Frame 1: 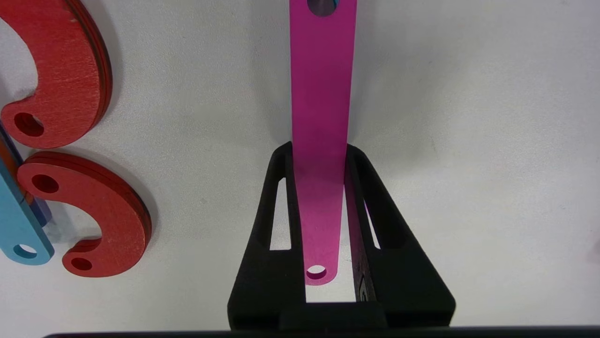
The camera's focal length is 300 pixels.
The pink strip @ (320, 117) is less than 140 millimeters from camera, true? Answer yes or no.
Yes
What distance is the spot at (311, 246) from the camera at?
Approximately 130 millimeters
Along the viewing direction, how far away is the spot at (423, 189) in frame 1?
Approximately 141 millimeters
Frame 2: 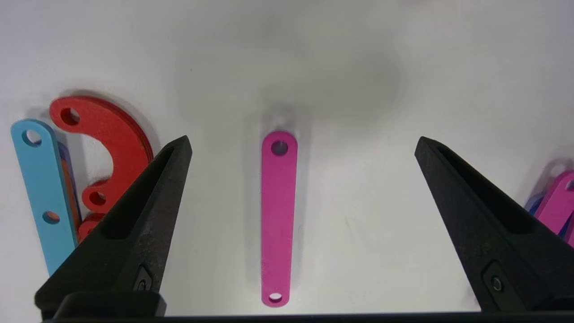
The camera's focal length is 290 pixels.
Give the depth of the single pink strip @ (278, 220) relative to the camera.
Approximately 179 millimeters
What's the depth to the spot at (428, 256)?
Approximately 210 millimeters
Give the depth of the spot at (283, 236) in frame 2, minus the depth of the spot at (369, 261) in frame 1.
108 millimeters
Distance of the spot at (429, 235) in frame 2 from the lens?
Approximately 203 millimeters
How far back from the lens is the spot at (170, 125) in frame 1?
Approximately 121 millimeters
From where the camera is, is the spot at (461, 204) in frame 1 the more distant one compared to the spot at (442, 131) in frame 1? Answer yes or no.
Yes
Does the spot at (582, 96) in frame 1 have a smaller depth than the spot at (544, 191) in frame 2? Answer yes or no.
Yes
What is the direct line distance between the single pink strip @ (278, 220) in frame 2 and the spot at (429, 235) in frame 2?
Approximately 110 millimeters
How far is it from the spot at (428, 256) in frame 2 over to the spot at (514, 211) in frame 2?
Approximately 147 millimeters
